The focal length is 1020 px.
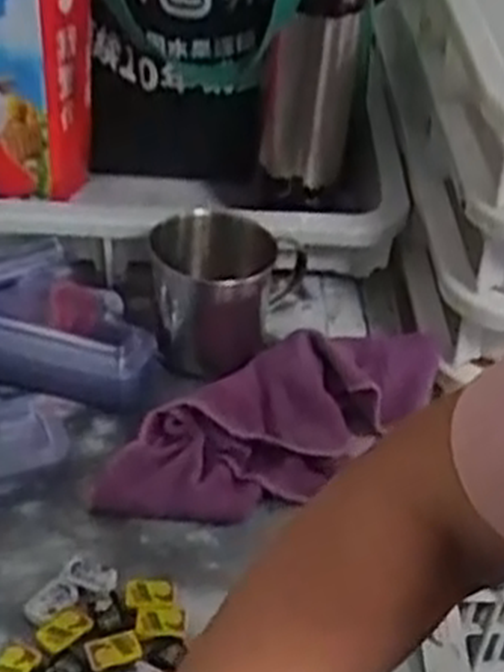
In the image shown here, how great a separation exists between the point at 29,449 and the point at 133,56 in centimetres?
28.2

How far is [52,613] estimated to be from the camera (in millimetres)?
522

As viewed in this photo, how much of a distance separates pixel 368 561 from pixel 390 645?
3.4cm

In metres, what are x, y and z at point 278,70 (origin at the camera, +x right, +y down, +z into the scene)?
(0.018, -0.171, 0.681)

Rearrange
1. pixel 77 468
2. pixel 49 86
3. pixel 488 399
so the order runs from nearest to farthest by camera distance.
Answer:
pixel 488 399 < pixel 77 468 < pixel 49 86

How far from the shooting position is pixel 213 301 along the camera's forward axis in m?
0.647

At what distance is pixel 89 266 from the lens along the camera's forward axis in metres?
0.733

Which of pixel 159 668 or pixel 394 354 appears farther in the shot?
pixel 394 354

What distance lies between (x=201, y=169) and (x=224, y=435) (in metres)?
0.281

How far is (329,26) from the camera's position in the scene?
0.654m

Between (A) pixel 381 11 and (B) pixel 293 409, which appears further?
(A) pixel 381 11

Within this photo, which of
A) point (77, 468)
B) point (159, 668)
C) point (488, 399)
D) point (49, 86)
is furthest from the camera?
point (49, 86)

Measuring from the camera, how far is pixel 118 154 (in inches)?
30.77

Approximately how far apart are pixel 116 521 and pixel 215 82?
1.017 feet

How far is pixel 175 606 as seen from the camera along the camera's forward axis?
529mm

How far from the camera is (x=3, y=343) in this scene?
2.178 feet

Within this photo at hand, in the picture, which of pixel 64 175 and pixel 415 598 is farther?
pixel 64 175

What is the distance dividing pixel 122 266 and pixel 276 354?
15.7 centimetres

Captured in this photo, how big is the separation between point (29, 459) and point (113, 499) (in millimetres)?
55

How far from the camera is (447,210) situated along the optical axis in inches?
29.17

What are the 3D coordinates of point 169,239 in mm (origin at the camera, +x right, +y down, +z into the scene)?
(-54, -63, 687)

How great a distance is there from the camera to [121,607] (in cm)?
52.8

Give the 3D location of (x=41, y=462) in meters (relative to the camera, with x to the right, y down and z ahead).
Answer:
(-0.123, 0.074, 0.596)
